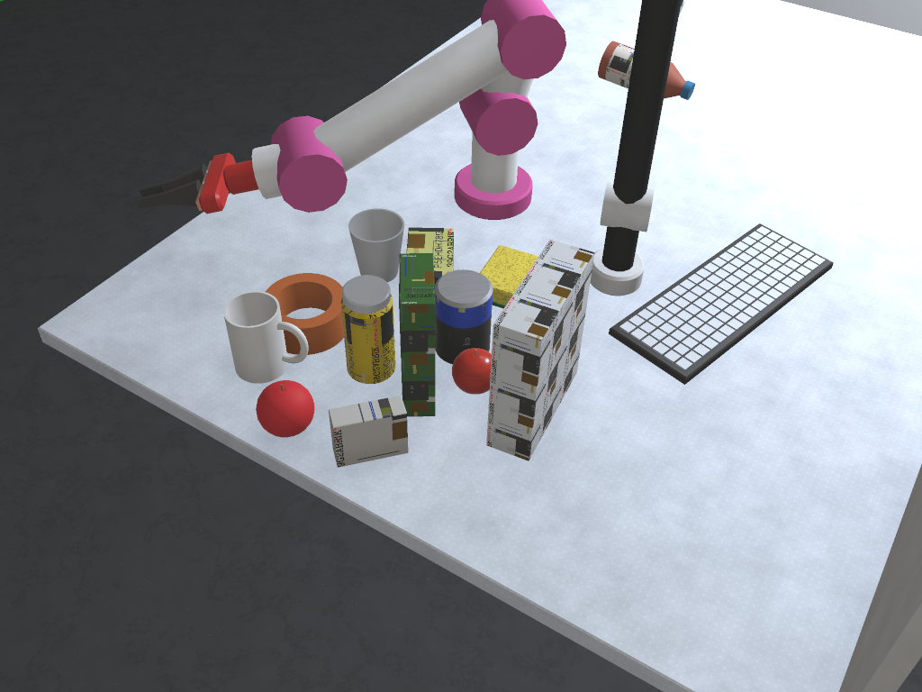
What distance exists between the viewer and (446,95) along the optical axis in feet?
4.329

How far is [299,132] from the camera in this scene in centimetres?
132.2

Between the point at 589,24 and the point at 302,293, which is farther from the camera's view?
the point at 589,24

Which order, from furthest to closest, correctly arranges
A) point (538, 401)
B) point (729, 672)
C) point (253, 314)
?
point (253, 314) → point (538, 401) → point (729, 672)

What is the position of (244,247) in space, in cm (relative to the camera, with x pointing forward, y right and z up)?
(142.8, -32.6, 14.8)

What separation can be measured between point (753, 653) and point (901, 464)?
1.125 feet

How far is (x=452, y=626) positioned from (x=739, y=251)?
90.0 centimetres

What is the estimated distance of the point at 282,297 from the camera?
1294mm

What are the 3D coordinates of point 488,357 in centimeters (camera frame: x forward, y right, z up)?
(119.4, 3.5, -1.4)

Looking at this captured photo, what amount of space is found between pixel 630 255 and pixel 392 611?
89.9 cm

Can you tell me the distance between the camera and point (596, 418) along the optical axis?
119.3 cm

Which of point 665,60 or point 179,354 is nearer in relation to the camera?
point 665,60

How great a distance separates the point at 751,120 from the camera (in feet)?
5.642

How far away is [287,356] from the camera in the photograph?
1.223 meters

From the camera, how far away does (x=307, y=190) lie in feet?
4.323

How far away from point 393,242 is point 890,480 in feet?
2.306

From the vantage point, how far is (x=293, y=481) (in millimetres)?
1144
